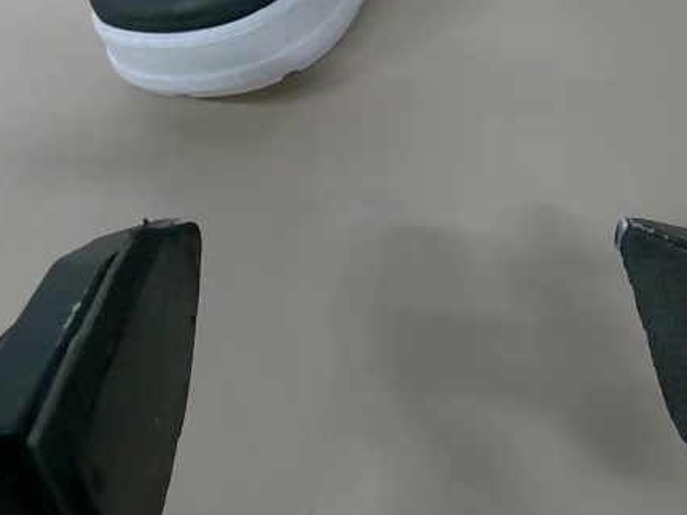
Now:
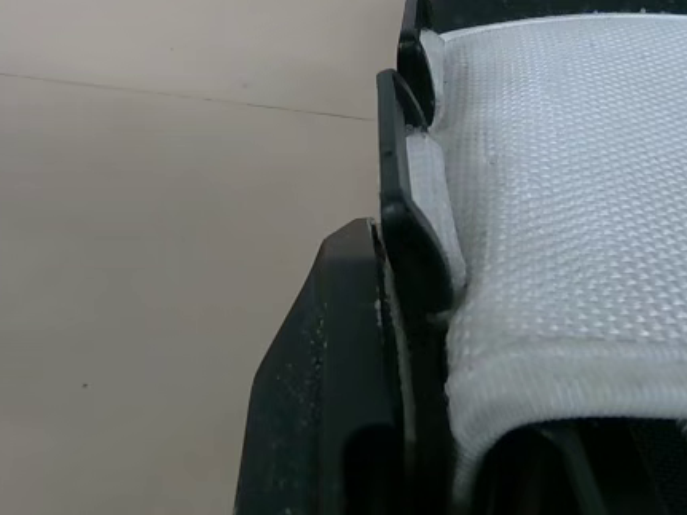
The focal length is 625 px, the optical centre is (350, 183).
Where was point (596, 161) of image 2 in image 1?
out of view
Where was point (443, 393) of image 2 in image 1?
out of view
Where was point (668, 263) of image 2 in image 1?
out of view
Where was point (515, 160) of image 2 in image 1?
out of view
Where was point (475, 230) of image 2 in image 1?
out of view
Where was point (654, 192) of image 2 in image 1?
out of view
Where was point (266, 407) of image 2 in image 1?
on the gripper
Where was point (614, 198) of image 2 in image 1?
out of view
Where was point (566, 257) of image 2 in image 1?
out of view
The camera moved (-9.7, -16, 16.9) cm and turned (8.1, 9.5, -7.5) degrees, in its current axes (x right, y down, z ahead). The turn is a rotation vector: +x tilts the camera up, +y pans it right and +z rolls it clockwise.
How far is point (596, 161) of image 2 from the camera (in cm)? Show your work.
Match in image 1: out of view, so can't triangulate
Estimated depth ≈ 8.2 cm
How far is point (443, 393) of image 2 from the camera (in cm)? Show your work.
Match in image 1: out of view, so can't triangulate
Estimated depth ≈ 6.2 cm
